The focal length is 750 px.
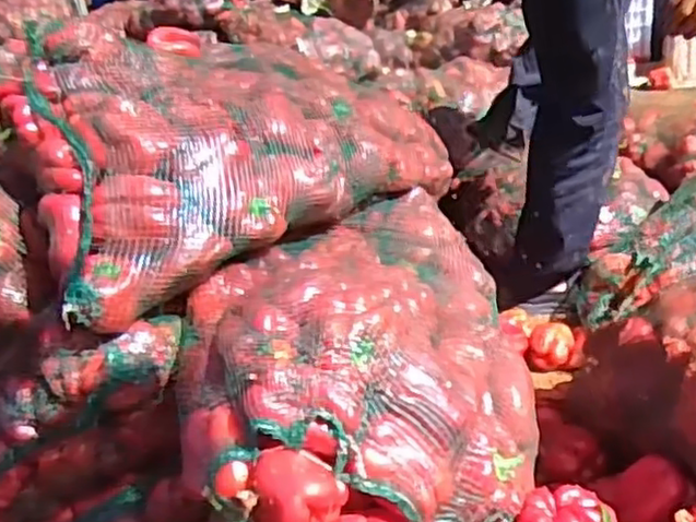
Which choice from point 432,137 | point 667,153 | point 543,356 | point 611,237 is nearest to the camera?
point 432,137

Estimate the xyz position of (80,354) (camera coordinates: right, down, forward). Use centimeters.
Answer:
(-30.9, 10.8, 87.1)

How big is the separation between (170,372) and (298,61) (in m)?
0.61

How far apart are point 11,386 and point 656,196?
154.4cm

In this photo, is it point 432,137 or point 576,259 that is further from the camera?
point 576,259

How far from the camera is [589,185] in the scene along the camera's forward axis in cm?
152.6

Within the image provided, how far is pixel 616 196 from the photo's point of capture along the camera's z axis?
182.4 cm

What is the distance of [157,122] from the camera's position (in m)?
0.92

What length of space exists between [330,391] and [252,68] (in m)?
0.69

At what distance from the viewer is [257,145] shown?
96.3cm

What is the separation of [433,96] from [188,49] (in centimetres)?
118.9

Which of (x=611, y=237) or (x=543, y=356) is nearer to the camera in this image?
(x=543, y=356)

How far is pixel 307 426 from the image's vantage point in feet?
2.30

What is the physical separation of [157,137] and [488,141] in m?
1.13

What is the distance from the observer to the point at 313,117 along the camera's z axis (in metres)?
1.09

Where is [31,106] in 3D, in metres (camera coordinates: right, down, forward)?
(-0.398, -0.194, 0.948)

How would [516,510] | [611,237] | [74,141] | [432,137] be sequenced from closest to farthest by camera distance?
[516,510], [74,141], [432,137], [611,237]

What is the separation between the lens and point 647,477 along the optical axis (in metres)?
0.87

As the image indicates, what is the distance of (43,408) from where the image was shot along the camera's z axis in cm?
89.8

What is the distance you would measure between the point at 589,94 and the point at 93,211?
0.97 metres

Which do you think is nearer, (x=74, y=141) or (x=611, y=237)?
(x=74, y=141)

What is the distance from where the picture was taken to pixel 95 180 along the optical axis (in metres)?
0.89

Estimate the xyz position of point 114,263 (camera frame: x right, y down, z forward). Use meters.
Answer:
(-0.268, 0.003, 0.865)
